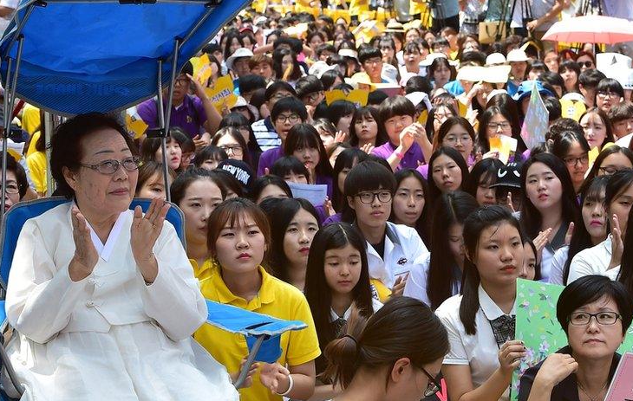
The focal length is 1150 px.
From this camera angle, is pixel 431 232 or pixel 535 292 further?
pixel 431 232

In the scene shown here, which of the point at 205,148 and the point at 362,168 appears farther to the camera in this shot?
the point at 205,148

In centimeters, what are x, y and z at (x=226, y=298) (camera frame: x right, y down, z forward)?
(-33, 36, 425)

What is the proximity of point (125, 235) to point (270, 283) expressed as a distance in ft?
3.01

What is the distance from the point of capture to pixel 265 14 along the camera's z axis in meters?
25.1

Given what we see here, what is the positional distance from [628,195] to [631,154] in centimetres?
120

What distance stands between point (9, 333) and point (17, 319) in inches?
12.2

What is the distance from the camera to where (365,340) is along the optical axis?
291cm

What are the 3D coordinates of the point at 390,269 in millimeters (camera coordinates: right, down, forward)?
(345, 322, 5345)

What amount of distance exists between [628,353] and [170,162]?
147 inches

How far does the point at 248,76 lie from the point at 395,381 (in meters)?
7.77

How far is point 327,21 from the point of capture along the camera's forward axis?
1874 cm

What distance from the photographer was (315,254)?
4.62m

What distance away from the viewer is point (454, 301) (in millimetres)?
4425

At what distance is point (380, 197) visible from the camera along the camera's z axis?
17.8 feet

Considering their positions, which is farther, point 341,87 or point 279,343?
point 341,87

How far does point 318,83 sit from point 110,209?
598 centimetres

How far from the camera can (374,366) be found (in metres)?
2.87

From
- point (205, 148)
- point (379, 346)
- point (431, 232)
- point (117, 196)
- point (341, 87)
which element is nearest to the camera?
point (379, 346)

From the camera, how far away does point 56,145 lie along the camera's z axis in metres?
3.56

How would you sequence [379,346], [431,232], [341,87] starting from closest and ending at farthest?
[379,346] → [431,232] → [341,87]

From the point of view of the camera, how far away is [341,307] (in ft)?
15.3

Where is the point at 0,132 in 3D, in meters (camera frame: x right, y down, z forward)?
(-1.88, -0.41, 6.83)
